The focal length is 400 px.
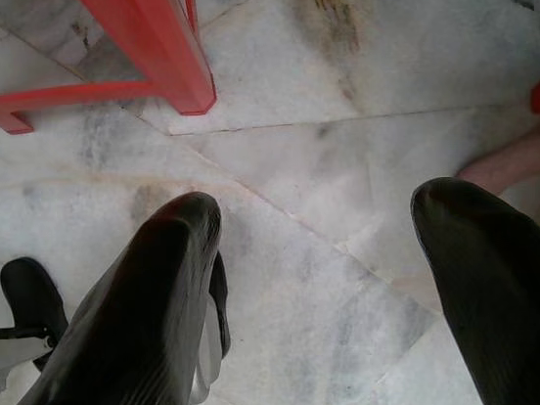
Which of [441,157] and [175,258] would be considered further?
[441,157]

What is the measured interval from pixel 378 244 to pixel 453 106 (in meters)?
0.259

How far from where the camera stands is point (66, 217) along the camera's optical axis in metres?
0.613

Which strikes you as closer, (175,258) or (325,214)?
(175,258)

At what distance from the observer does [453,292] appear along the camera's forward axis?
8.3 cm

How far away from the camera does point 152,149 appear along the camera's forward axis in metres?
0.620

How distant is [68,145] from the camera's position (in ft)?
2.007

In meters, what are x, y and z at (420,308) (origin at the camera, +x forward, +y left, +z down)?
(0.650, -0.249, 0.176)

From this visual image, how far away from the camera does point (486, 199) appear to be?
0.083m

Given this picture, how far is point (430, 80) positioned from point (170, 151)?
0.437 metres

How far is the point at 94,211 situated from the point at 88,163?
7.6cm

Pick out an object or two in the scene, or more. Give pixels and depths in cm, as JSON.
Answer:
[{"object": "red stool", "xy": [158, 49], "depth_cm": 38.1}]

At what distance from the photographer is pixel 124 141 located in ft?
2.025

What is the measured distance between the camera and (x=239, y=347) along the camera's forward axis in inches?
24.83

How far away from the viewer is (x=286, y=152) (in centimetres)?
63.2

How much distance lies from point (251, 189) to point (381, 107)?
248 mm

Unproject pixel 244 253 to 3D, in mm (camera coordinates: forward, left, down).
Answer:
(630, 41, 83)

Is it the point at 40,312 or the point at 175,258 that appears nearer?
the point at 175,258
